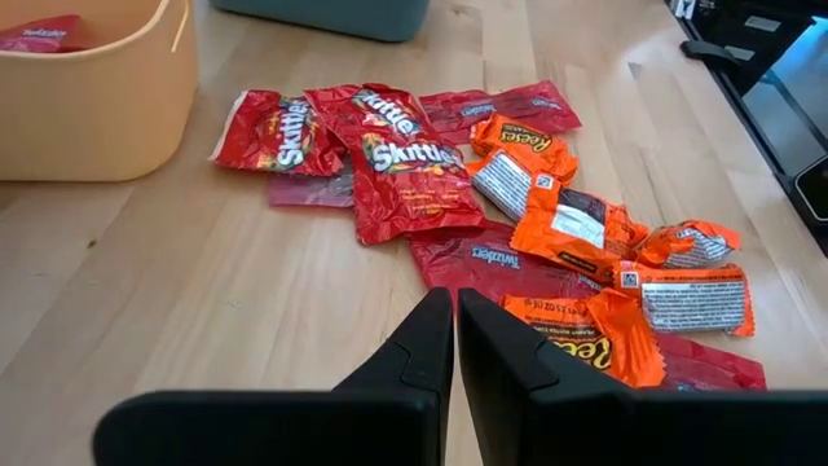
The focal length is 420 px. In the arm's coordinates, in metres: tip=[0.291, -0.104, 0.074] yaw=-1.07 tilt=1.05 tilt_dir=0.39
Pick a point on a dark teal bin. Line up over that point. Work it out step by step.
Dark teal bin: pixel (357, 20)
Where the gripper would land: (404, 410)
Error right in the image: about -0.048 m
Error up in the image: about 0.286 m
Image right, in the arm's axes = (cos(yaw), sin(yaw)) = (cos(-1.07), sin(-1.07)) = (0.480, -0.877)
Image up, in the arm's axes = (-sin(yaw), cos(yaw)) = (0.877, 0.480)
Move = error right * image right + error up * image up = -0.048 * (0.480, -0.877) + 0.286 * (0.877, 0.480) = (0.228, 0.179) m
New position = tip + move = (0.291, -0.104) + (0.228, 0.179) = (0.519, 0.075) m
Length of the move = sqrt(0.228^2 + 0.179^2) = 0.290 m
Lined up before moving (within 0.02 m)? 0.290 >= 0.02, so no
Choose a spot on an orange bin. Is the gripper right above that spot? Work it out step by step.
Orange bin: pixel (96, 102)
Where the gripper would land: (404, 410)
Error right in the image: about -0.140 m
Error up in the image: about 0.096 m
Image right, in the arm's axes = (cos(yaw), sin(yaw)) = (cos(-1.07), sin(-1.07)) = (0.480, -0.877)
Image up, in the arm's axes = (-sin(yaw), cos(yaw)) = (0.877, 0.480)
Move = error right * image right + error up * image up = -0.140 * (0.480, -0.877) + 0.096 * (0.877, 0.480) = (0.017, 0.169) m
New position = tip + move = (0.291, -0.104) + (0.017, 0.169) = (0.308, 0.065) m
Length of the move = sqrt(0.017^2 + 0.169^2) = 0.170 m
Lined up (within 0.02 m)? 0.170 >= 0.02, so no
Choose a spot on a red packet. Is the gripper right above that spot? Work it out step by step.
Red packet: pixel (533, 104)
Where the gripper would land: (404, 410)
Error right in the image: about 0.093 m
Error up in the image: about 0.225 m
Image right, in the arm's axes = (cos(yaw), sin(yaw)) = (cos(-1.07), sin(-1.07)) = (0.480, -0.877)
Image up, in the arm's axes = (-sin(yaw), cos(yaw)) = (0.877, 0.480)
Move = error right * image right + error up * image up = 0.093 * (0.480, -0.877) + 0.225 * (0.877, 0.480) = (0.242, 0.026) m
New position = tip + move = (0.291, -0.104) + (0.242, 0.026) = (0.533, -0.078) m
Length of the move = sqrt(0.242^2 + 0.026^2) = 0.243 m
Lined up (within 0.02 m)? 0.243 >= 0.02, so no
